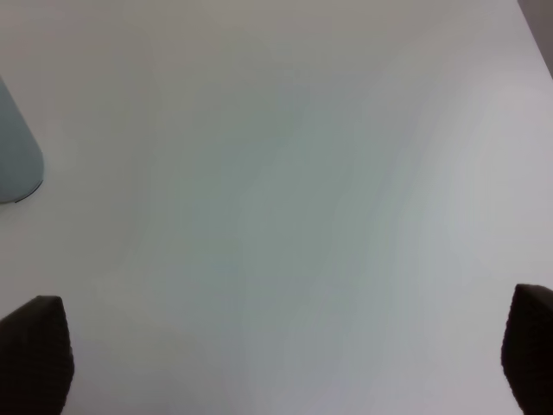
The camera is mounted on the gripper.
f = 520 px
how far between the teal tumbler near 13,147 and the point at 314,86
The straight-line distance between the teal tumbler near 13,147 and the point at 314,86 is 29.2cm.

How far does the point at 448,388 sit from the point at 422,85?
The direct distance between the point at 422,85 and the point at 448,388 works out to 31.8cm.

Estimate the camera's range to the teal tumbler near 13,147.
The scene depth at the teal tumbler near 13,147 is 40.6cm.

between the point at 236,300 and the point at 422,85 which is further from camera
When the point at 236,300 and the point at 422,85 are compared by camera distance, the farther is the point at 422,85.

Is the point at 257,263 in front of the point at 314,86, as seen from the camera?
yes

